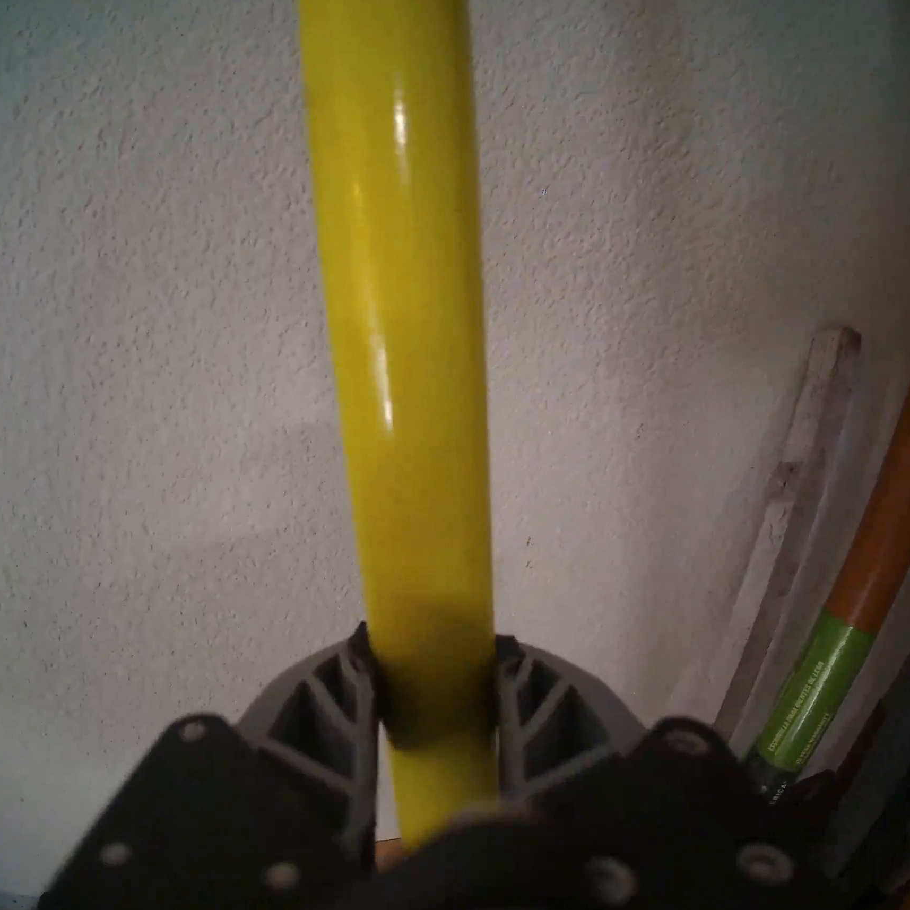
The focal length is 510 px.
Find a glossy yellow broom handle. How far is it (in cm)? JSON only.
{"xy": [381, 34], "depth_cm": 7.2}
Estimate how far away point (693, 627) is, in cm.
35.6
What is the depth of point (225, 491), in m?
0.25
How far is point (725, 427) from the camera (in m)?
0.28
